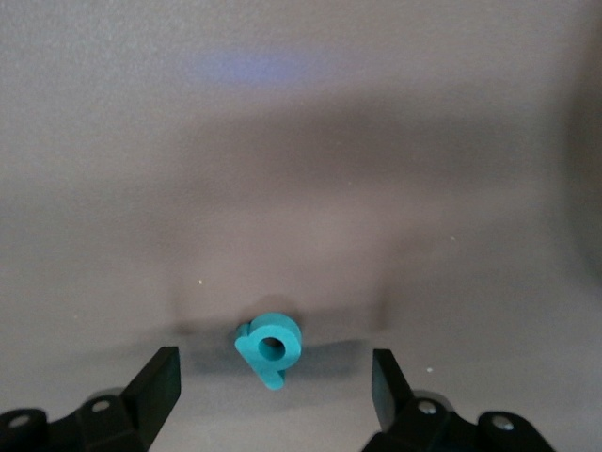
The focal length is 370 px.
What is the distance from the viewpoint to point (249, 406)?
0.561 ft

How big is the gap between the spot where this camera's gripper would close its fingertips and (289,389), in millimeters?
16

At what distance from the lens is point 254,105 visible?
12.3 centimetres

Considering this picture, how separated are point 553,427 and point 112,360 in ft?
0.697

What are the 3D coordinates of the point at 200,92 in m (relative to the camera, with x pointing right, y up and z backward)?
(-0.034, 0.045, -0.122)

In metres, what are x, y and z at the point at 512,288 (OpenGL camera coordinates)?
(0.086, -0.025, -0.149)

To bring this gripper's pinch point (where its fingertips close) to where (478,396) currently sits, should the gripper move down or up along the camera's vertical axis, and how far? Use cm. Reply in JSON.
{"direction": "down", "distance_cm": 2.0}

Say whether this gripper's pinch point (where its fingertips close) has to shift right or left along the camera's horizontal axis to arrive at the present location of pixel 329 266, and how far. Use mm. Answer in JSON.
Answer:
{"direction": "right", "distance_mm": 21}

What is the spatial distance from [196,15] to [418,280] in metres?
0.124

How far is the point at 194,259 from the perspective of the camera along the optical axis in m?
0.143

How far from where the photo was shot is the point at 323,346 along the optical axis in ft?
0.521

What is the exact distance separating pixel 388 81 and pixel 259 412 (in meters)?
0.155

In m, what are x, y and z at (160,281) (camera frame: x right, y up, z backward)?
(-0.058, -0.022, -0.147)

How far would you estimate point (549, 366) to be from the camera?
16.4 centimetres

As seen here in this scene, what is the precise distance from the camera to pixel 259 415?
0.173 m

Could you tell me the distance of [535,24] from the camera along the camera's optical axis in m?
0.115

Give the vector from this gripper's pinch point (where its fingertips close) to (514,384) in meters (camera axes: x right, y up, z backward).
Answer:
(0.109, -0.013, -0.004)

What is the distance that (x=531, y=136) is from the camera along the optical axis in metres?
0.127

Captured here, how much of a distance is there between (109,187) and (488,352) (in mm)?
171

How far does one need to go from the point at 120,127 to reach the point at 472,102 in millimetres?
121

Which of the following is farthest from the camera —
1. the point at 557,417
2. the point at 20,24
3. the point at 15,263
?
the point at 557,417

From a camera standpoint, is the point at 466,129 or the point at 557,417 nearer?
the point at 466,129

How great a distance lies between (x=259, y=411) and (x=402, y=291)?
0.295 ft

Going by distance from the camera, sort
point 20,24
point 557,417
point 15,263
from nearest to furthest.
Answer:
point 20,24, point 15,263, point 557,417

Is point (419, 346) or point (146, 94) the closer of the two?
point (146, 94)

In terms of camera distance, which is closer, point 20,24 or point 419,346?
point 20,24

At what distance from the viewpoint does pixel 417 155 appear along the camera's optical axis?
130 mm
